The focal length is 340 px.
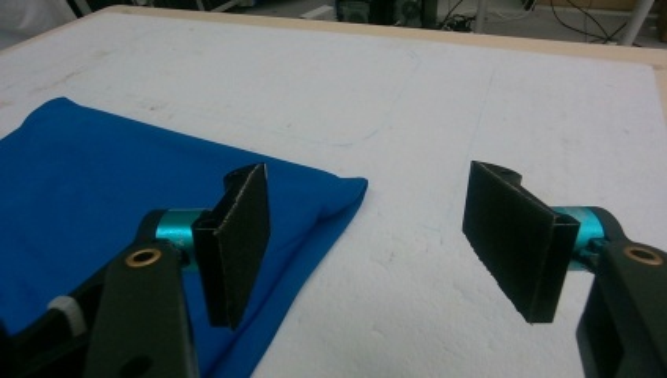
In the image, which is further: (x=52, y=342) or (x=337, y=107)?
(x=337, y=107)

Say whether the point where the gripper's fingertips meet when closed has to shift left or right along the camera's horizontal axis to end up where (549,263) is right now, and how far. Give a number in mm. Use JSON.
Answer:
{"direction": "right", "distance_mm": 38}

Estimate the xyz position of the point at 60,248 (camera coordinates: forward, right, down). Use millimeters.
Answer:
(224, -180, 39)

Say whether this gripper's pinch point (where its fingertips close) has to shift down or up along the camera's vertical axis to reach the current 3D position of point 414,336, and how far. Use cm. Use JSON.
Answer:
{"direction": "down", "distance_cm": 6.4}

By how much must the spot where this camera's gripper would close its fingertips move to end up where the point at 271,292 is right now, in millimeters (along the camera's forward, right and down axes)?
(69, -41, 48)

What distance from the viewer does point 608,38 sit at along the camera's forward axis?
1659 mm

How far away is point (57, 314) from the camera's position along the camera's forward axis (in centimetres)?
6.2

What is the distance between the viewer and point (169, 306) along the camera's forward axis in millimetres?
56

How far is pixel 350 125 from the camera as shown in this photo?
0.286 meters

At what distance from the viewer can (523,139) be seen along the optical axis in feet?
0.825

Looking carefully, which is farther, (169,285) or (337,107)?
(337,107)

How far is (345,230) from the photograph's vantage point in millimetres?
211

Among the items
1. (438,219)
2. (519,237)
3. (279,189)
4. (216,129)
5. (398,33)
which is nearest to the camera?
(519,237)

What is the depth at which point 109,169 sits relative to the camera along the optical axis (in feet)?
0.911

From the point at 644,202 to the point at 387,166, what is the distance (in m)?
0.154

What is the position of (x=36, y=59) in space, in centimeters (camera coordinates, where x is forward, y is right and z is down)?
(48.2, -42.0, -18.3)

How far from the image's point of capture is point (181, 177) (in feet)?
0.842

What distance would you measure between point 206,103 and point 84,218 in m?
0.153

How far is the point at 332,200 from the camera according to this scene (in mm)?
216

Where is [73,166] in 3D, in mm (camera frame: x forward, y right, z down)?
(286, -219, -19)

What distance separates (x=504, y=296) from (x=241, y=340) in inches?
5.21

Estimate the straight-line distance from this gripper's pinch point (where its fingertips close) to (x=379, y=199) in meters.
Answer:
0.116

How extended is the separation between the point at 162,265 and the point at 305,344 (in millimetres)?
119

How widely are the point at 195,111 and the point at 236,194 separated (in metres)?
0.278

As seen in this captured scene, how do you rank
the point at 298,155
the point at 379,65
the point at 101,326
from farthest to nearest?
the point at 379,65 → the point at 298,155 → the point at 101,326

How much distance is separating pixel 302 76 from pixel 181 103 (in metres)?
0.126

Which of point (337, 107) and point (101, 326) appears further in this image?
point (337, 107)
